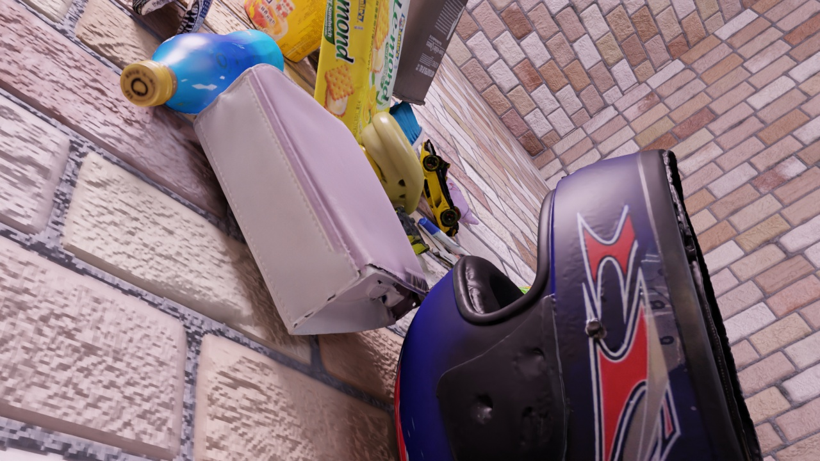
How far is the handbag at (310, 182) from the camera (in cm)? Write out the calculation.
Opposite edges: (247, 69), (368, 331)
True span across the line of sight ≈ 23.3 cm
Span in the image = √((368 − 247)² + (331 − 69)²) = 289 px
Focal length ≈ 590 px
Distance from the camera = focal length × true span / span in the image = 590 × 23.3 / 289 = 47.6 cm
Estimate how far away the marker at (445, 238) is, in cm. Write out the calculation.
Opposite edges: (420, 218), (464, 255)
True span across the line of sight ≈ 8.6 cm
Span in the image = √((464 − 420)² + (255 − 218)²) = 57 px
Distance from the camera = focal length × true span / span in the image = 590 × 8.6 / 57 = 89.0 cm
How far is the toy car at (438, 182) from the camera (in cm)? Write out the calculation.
Opposite edges: (427, 139), (449, 236)
True span across the line of sight ≈ 15.3 cm
Span in the image = √((449 − 427)² + (236 − 139)²) = 99 px
Distance from the camera = focal length × true span / span in the image = 590 × 15.3 / 99 = 91.2 cm
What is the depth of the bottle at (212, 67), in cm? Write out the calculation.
Opposite edges: (130, 102), (266, 33)
True span across the line of sight ≈ 12.9 cm
Span in the image = √((266 − 130)² + (102 − 33)²) = 153 px
Distance from the camera = focal length × true span / span in the image = 590 × 12.9 / 153 = 49.7 cm
